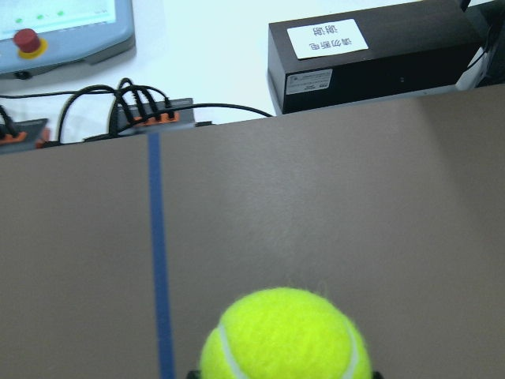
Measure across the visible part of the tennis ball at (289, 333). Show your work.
True size ≈ 4.4 cm
Opposite edges: (211, 333), (359, 333)
Size in the image = 359 − 211 = 148 px
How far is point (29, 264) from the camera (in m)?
0.216
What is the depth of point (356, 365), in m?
0.110
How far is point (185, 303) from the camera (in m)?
0.208
